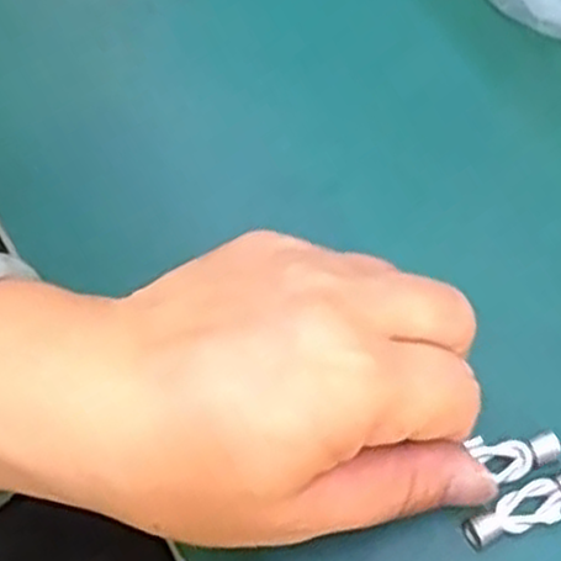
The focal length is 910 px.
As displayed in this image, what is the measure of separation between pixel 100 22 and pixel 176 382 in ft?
0.578

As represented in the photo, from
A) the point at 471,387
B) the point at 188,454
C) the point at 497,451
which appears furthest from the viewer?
the point at 497,451

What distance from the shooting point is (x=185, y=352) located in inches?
8.49

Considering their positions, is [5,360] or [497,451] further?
[497,451]

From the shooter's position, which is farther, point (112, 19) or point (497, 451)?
point (112, 19)

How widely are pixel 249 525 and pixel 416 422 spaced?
47mm

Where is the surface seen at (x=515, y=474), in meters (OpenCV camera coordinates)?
(0.067, 0.056, 0.257)

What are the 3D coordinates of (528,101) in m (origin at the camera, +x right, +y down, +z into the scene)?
(0.086, -0.062, 0.308)

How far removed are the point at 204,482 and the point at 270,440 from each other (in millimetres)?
19

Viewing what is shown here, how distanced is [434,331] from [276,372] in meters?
0.046

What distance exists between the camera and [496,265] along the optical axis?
289mm

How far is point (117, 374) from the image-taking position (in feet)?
0.712

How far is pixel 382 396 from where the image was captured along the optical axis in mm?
206

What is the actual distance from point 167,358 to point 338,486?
0.053m

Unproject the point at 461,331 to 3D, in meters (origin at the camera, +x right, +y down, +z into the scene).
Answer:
(0.048, 0.013, 0.238)

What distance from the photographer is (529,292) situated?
0.931ft

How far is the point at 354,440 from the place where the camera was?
8.29 inches

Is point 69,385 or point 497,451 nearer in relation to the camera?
point 69,385

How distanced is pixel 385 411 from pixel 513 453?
6.9 cm

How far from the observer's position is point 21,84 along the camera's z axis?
33.1 centimetres

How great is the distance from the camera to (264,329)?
8.37 inches

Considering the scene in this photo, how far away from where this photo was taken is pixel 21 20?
345 millimetres

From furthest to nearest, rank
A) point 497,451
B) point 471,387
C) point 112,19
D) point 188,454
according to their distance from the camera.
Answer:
point 112,19, point 497,451, point 471,387, point 188,454
